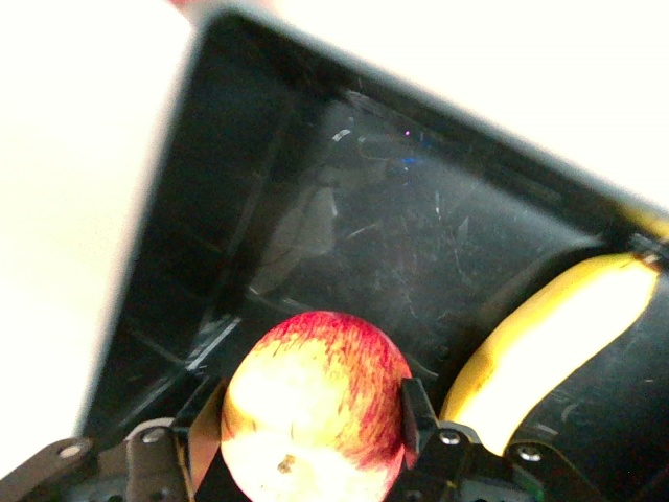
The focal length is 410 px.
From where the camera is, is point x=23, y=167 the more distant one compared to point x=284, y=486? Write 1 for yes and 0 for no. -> 1
